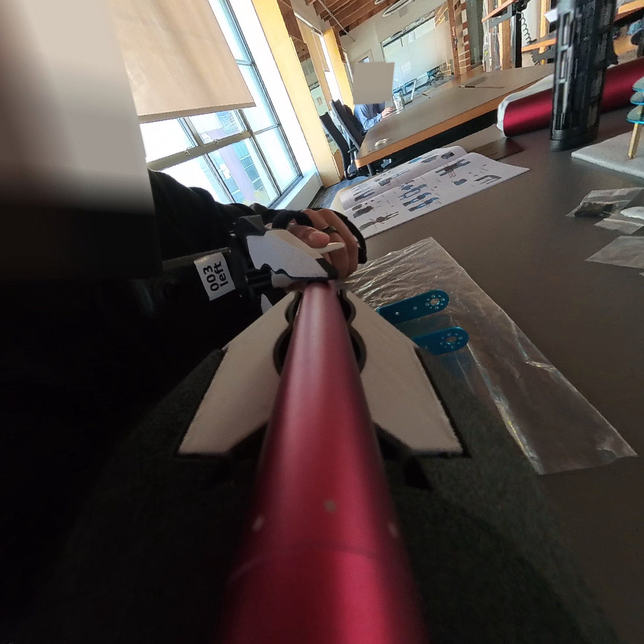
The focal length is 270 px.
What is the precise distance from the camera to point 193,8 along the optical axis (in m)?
2.515

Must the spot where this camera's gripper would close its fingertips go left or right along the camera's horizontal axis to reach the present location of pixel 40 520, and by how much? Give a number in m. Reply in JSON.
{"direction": "left", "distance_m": 0.209}

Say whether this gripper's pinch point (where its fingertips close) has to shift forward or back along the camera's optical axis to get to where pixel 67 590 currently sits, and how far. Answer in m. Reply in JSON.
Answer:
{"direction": "back", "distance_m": 0.109}

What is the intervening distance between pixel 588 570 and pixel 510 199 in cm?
40.3

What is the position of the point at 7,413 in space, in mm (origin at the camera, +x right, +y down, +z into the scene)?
(-233, 68, 200)

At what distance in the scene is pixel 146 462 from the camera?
0.061 metres

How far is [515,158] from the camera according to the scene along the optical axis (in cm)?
46.9

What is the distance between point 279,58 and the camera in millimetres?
3855

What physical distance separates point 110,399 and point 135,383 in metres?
0.026

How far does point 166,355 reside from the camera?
0.310m

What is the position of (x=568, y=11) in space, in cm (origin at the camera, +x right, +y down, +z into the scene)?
(31.1, -39.2, 34.1)

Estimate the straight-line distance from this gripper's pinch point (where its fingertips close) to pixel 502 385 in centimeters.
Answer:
14.1

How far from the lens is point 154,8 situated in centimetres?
207.1

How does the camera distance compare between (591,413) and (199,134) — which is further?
(199,134)

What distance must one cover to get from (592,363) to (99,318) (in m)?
0.403

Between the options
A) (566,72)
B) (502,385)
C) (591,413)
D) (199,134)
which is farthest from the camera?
(199,134)

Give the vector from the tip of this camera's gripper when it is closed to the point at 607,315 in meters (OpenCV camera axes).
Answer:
(0.202, 0.011, 0.039)

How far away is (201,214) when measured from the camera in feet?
1.293

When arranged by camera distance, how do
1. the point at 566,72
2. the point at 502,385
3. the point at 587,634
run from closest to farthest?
the point at 587,634, the point at 502,385, the point at 566,72

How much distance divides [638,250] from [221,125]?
148.65 inches

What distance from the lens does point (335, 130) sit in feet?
9.056

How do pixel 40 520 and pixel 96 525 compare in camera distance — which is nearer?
pixel 96 525

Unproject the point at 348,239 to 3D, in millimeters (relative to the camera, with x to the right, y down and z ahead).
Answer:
(24, -75, 246)

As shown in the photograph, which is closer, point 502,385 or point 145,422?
point 145,422

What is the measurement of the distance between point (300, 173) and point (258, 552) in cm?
538.2

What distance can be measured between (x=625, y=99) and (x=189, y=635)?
29.60 inches

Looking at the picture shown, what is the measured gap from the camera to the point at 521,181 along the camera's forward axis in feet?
1.297
